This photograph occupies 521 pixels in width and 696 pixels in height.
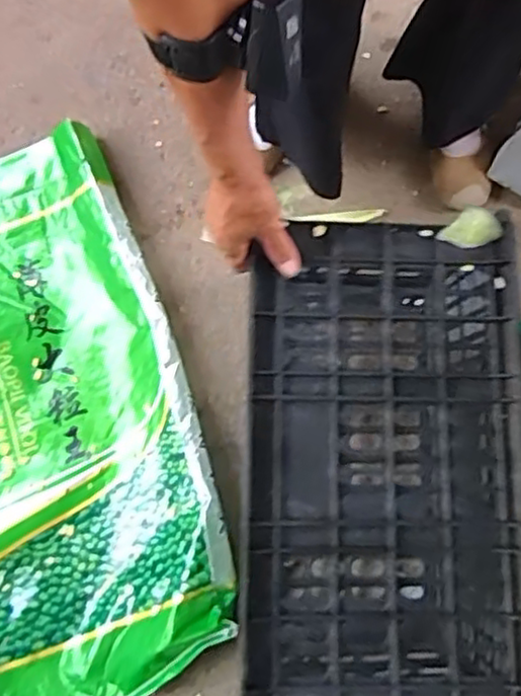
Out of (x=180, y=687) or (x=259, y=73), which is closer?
(x=259, y=73)

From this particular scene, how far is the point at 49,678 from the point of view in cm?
91.7

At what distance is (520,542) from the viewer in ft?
2.025

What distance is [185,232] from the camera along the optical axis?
3.295 ft

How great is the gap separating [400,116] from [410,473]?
617 mm

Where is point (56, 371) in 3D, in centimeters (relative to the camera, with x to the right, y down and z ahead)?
(-28.3, 2.7, 98.6)

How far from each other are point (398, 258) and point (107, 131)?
0.585m

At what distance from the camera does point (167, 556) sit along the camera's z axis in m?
0.898

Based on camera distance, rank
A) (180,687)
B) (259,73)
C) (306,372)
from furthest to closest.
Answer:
(180,687)
(306,372)
(259,73)

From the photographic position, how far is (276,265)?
63.1cm

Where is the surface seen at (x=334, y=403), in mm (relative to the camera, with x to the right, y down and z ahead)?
(68, 47, 631)

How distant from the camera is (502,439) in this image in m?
0.635

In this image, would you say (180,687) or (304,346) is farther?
(180,687)

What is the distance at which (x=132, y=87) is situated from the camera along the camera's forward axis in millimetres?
1041

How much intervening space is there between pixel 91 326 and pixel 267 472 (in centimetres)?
45.4

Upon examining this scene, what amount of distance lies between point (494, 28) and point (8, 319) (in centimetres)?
73.6

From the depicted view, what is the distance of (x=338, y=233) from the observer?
65.4cm

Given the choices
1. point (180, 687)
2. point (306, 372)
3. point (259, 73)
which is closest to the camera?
point (259, 73)

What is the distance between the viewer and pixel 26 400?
979 millimetres

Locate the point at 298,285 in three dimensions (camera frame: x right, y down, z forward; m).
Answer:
(0.037, -0.062, 0.644)

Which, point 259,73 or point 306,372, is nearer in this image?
point 259,73

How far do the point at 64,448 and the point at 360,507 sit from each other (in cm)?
48.9

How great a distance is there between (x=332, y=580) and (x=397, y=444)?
0.128 metres
